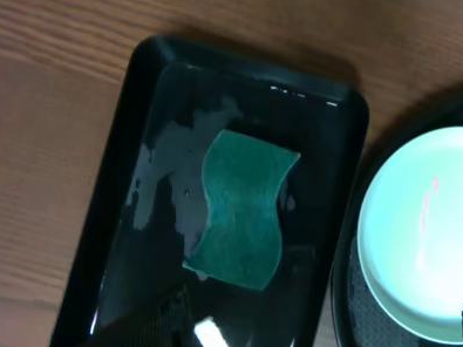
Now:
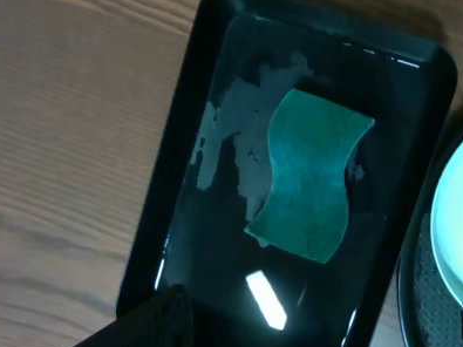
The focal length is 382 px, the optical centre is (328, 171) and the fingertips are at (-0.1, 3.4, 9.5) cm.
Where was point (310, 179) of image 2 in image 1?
[244, 212]
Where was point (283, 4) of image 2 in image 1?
[211, 54]
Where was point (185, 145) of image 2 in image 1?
[121, 187]
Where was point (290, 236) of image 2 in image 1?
[227, 267]
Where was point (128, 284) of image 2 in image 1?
[60, 330]
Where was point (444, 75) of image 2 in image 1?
[358, 112]
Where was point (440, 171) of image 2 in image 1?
[362, 197]
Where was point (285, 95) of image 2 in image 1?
[217, 135]
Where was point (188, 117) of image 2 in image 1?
[122, 161]
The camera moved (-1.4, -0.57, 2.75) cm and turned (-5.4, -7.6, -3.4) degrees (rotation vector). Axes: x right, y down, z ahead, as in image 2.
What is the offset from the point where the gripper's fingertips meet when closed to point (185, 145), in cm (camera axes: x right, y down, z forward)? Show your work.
Match in image 1: (121, 187)
Lens distortion: small
Without the rotation = (121, 187) rotated by (5.4, 7.6, 3.4) degrees = (183, 141)
Disparity in y = 141 - 145 = -4 px, too small to triangulate
Depth ~ 30.4 cm
Right of the camera = (x - centre x) * depth / focal length = (185 - 328) * 30.4 / 382 = -11.4 cm
Down from the camera = (y - centre y) * depth / focal length = (145 - 171) * 30.4 / 382 = -2.1 cm
From the fingertips = (right, down, depth) - fingertips = (-11.4, -2.1, 30.4) - (-0.1, 3.4, 9.5) = (-11.3, -5.5, 20.9) cm
Would closing now pinch that exact spot? no
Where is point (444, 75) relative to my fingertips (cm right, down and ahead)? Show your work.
Match in image 1: (358, 112)
Lens distortion: small
Without the rotation = (358, 112) rotated by (5.4, 7.6, 3.4) degrees = (416, 76)
Disparity in x = 416 - 444 = -28 px
Pixels from centre = 416 - 328 = 88 px
Depth = (focal length * move right - pixels from centre * move ahead) / disparity = (382 * (-1.4) - 88 * 2.75) / (-28) = (-534.8 - 242) / (-28) = -776.8 / (-28) = 27.7 cm
Right of the camera = (x - centre x) * depth / focal length = (444 - 328) * 27.7 / 382 = 8.4 cm
Down from the camera = (y - centre y) * depth / focal length = (75 - 171) * 27.7 / 382 = -7.0 cm
From the fingertips = (right, down, depth) - fingertips = (8.4, -7.0, 27.7) - (-0.1, 3.4, 9.5) = (8.5, -10.4, 18.2) cm
Would closing now pinch that exact spot? no
